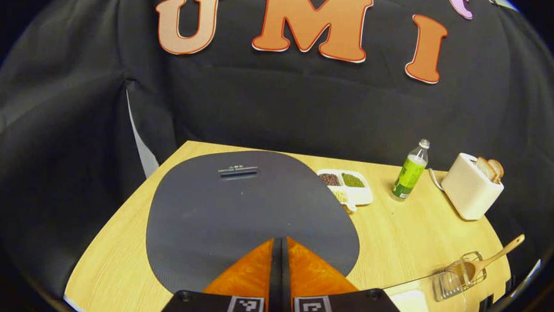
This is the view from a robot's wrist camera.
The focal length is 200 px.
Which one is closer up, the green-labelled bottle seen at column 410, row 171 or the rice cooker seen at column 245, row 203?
the rice cooker

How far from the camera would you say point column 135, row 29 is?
0.54 metres

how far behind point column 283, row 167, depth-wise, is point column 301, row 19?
0.21 metres

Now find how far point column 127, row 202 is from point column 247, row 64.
0.61 metres

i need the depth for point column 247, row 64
0.60 metres

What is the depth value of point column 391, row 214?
0.45 metres

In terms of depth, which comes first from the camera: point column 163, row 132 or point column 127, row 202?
point column 127, row 202

